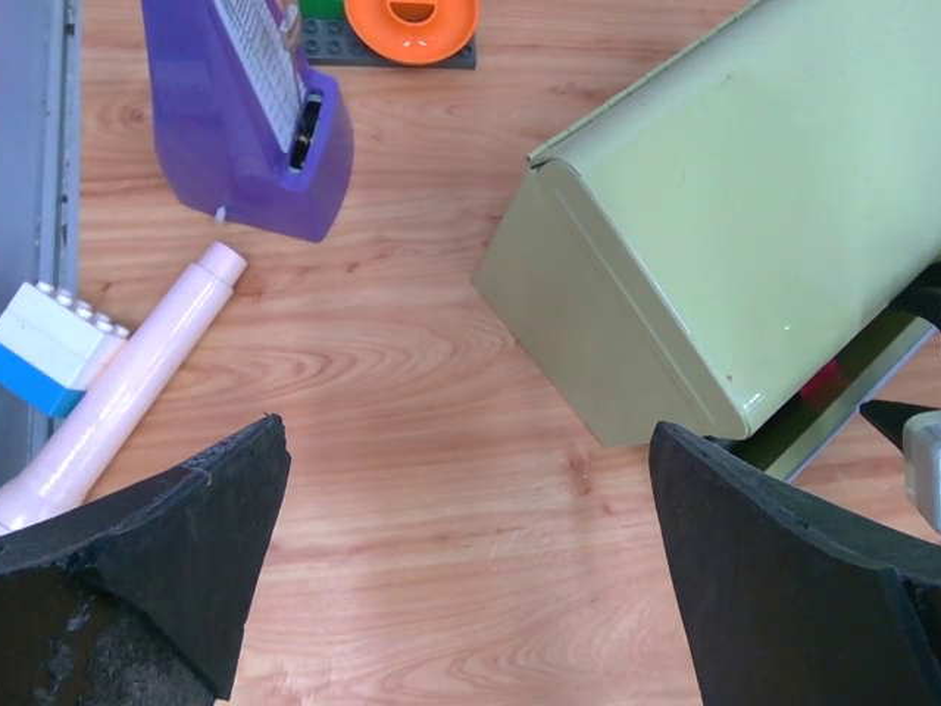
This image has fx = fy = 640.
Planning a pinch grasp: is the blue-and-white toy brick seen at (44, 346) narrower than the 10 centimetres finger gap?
yes
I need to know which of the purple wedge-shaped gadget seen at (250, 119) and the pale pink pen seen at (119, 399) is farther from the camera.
The pale pink pen sits farther back.
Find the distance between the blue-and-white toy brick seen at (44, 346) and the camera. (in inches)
I'd estimate 14.6 inches.
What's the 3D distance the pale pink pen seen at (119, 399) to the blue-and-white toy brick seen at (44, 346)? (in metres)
approx 0.053 metres
